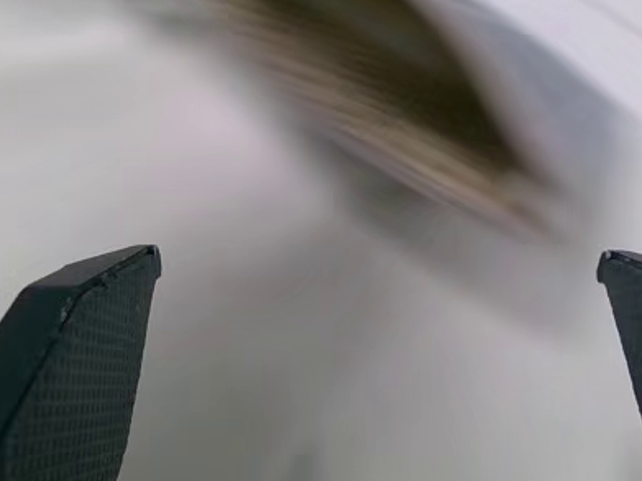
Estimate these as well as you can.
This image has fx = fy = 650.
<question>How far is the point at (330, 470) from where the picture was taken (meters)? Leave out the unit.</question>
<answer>0.148</answer>
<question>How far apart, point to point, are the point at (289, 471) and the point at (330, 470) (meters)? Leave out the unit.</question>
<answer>0.010</answer>
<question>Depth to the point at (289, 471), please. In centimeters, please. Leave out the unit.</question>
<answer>14.5</answer>
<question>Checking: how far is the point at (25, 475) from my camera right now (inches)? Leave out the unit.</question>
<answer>2.4</answer>
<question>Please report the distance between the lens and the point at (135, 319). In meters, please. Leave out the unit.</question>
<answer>0.094</answer>
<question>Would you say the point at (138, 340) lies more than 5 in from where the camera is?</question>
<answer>No.</answer>
